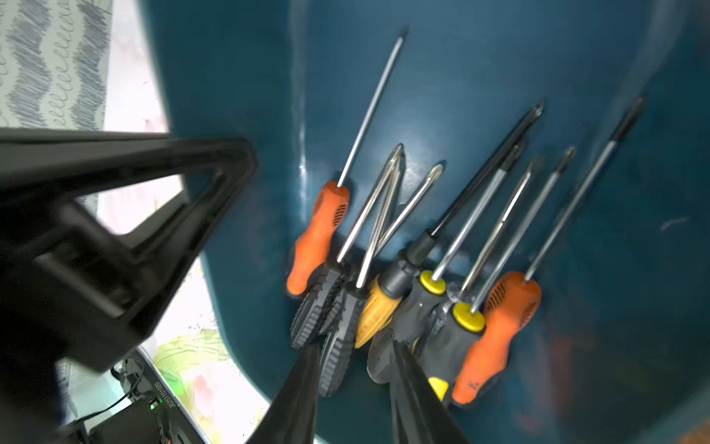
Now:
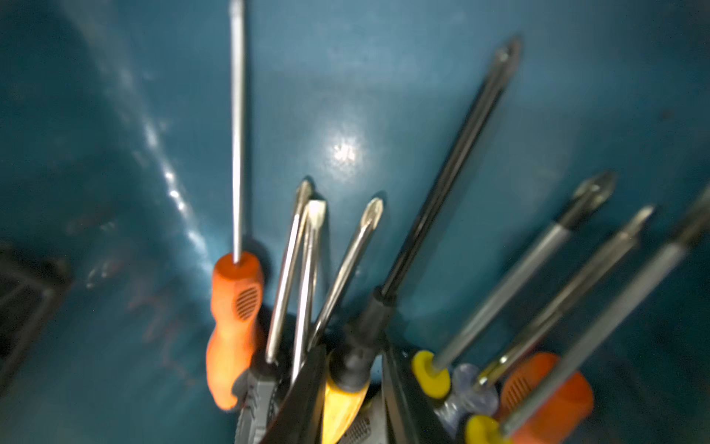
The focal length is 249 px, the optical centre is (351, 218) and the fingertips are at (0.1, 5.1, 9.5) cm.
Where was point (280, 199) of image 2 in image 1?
[371, 158]
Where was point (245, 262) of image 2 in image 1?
[343, 189]
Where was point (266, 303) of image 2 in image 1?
[343, 228]
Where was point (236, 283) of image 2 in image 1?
[340, 198]
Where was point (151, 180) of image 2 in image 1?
[293, 129]
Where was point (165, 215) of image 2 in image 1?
[292, 153]
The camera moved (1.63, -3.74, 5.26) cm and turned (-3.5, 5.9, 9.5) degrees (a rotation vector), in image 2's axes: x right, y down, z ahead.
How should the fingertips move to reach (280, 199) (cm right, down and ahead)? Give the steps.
Match in image 1: (371, 158)
Lens distortion: small, but non-square pixels can throw off triangulation
Depth by eye ≈ 8.3 cm
Right of the camera = (x - centre x) × depth / focal length = (280 - 351) × 8.3 / 249 = -2.4 cm
Down from the camera = (y - centre y) × depth / focal length = (199 - 218) × 8.3 / 249 = -0.6 cm
From the fingertips = (right, down, depth) - fingertips = (-2.4, -0.6, 8.3) - (0.1, 5.1, 9.5) = (-2.5, -5.7, -1.2) cm
Between the fingers? no
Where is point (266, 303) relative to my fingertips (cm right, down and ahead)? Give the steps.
Match in image 1: (343, 228)
Lens distortion: small
Without the rotation = (343, 228) rotated by (3.5, -5.9, -9.5) degrees = (318, 216)
Disparity in y = 216 - 303 = -87 px
Pixels from centre = 216 - 218 = -2 px
Depth = (focal length × move down - pixels from centre × move ahead) / disparity = (249 × (-3.74) - (-2) × 5.26) / (-87) = (-931.26 - (-10.52)) / (-87) = -920.74 / (-87) = 10.6 cm
Right of the camera ≈ -3.6 cm
Down from the camera ≈ 3.4 cm
From the fingertips = (right, down, depth) - fingertips = (-3.6, 3.4, 10.6) - (0.1, 5.1, 9.5) = (-3.7, -1.7, 1.1) cm
Between the fingers? no
